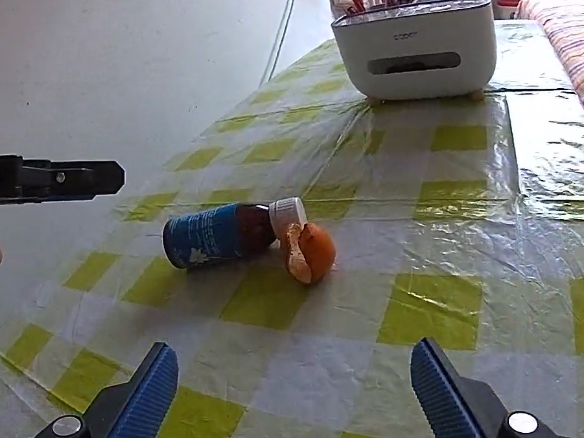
To pick up the bottle at pixel <227, 232>, how wide is it across? Reply in plain English. I'd say 41 mm.
